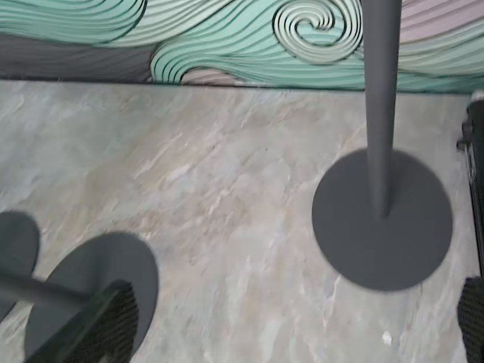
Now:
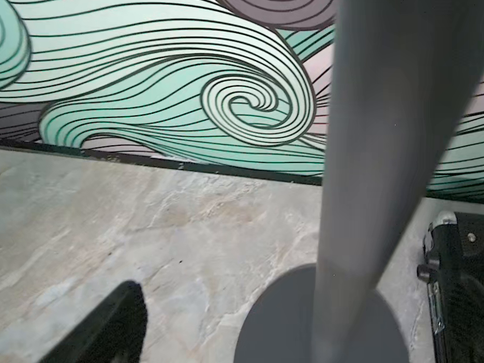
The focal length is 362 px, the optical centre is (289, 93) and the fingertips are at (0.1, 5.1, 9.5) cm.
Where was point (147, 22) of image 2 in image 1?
out of view
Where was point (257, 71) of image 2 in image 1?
out of view
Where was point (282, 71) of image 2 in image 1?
out of view
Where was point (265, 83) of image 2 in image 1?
[323, 4]
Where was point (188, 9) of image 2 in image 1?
out of view
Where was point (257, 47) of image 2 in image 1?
out of view
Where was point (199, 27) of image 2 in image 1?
out of view
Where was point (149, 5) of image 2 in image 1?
out of view
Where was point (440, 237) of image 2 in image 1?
[473, 111]
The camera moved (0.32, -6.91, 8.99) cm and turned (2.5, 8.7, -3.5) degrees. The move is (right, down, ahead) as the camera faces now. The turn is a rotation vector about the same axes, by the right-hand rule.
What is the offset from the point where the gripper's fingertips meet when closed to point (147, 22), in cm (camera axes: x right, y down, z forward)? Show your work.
Same point in image 1: out of view, so can't triangulate
Depth by eye ≈ 30.7 cm
Right of the camera ≈ -12.1 cm
Down from the camera ≈ -5.6 cm
Offset = (right, down, depth) − fingertips = (-12.1, -5.6, 30.7) − (0.1, 5.1, 9.5) = (-12.2, -10.7, 21.2) cm
If I closed now, would that point be between the fingertips? no
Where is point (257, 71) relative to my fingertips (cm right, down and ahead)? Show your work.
Same point in image 1: out of view, so can't triangulate
Depth by eye ≈ 32.4 cm
Right of the camera ≈ -2.9 cm
Down from the camera ≈ -1.8 cm
Offset = (right, down, depth) − fingertips = (-2.9, -1.8, 32.4) − (0.1, 5.1, 9.5) = (-3.0, -6.9, 22.9) cm
If I closed now, would that point be between the fingertips? no
